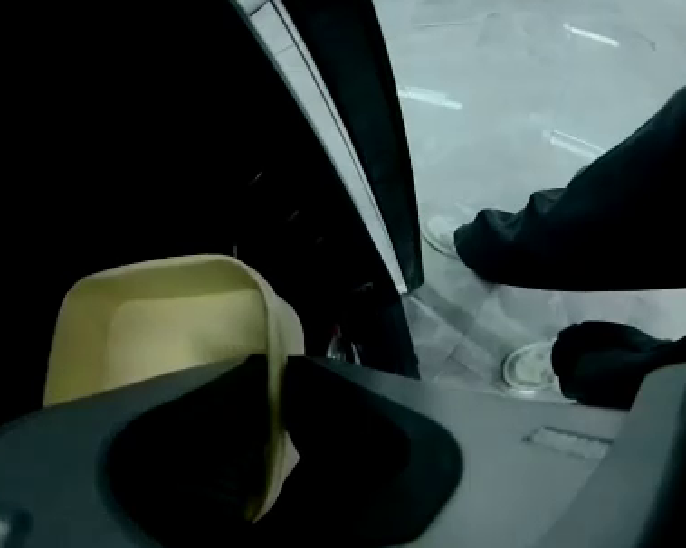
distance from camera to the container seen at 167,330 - 13.2 cm
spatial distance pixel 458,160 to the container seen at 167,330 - 98.4 cm
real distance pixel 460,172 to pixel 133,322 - 96.6 cm
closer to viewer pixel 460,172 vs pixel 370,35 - pixel 370,35
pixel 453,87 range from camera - 95.4 cm
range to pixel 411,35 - 108.8 cm
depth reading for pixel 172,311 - 13.3 cm
